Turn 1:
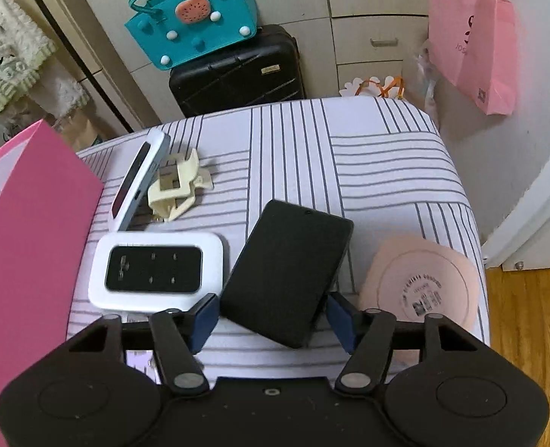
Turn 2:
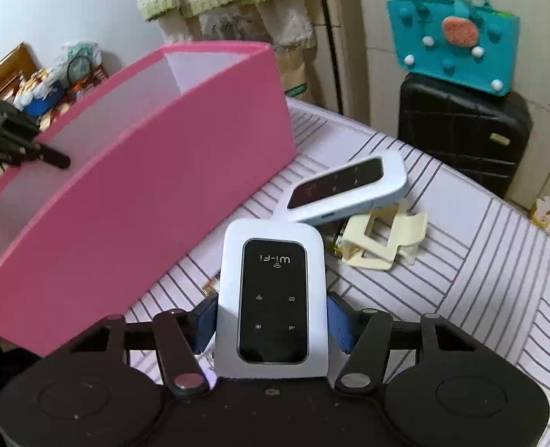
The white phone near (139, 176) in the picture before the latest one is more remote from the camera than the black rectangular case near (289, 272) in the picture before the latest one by 3.9 cm.
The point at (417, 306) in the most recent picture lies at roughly 15.6 cm from the camera.
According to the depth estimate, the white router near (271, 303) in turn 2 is 12.3 cm from the camera.
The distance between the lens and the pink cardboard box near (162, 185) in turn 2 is 17.4 cm.
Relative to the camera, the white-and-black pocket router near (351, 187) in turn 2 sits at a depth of 17.5 cm.
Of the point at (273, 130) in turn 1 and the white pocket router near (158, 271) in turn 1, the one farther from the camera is the point at (273, 130) in turn 1.
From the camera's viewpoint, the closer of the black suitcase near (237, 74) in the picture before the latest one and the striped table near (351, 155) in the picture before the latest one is the striped table.
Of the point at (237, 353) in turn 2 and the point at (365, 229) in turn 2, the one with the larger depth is the point at (365, 229) in turn 2.
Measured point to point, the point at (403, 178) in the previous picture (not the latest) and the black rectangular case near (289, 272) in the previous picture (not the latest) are 11.7 cm apart.
